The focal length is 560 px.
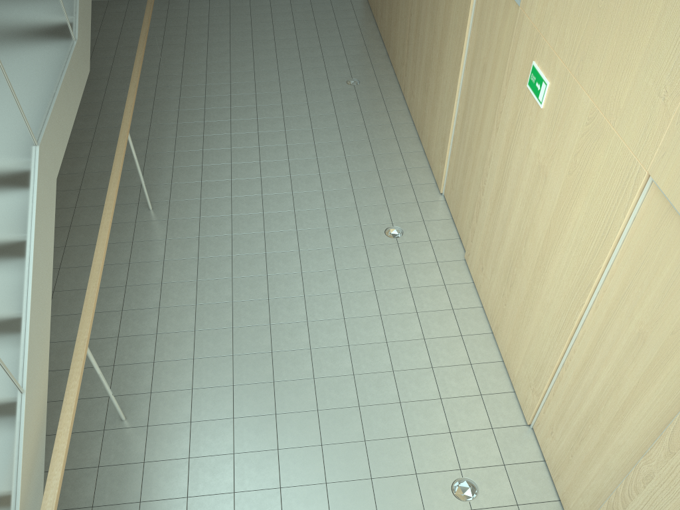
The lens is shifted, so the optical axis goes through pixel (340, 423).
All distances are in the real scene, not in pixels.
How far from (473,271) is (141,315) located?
3008mm

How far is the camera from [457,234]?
221 inches

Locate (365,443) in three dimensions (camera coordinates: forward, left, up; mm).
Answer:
(4177, -189, -148)

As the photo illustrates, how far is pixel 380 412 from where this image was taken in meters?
4.34

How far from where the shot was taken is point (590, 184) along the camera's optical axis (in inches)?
121

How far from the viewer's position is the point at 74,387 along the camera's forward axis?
339cm

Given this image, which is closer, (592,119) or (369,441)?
(592,119)

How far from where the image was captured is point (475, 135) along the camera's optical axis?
486 centimetres

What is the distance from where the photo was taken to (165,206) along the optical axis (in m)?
5.88

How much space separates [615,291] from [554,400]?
100 centimetres

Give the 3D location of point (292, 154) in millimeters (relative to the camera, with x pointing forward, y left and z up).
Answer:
(6453, 543, 3082)

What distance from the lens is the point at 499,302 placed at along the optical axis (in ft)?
15.1

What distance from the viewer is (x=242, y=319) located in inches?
194

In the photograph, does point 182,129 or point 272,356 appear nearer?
point 272,356

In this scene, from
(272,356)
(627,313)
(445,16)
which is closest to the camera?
(627,313)

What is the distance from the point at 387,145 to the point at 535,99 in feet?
10.6

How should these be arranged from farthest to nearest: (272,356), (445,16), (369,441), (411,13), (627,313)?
(411,13), (445,16), (272,356), (369,441), (627,313)

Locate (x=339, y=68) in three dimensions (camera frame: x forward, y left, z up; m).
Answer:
(7.70, 0.01, 4.84)

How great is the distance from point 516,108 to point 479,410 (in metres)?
2.13

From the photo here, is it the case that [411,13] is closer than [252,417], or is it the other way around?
[252,417]

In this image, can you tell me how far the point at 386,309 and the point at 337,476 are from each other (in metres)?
1.75

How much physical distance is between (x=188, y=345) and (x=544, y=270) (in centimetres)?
284

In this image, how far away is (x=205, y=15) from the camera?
874 centimetres
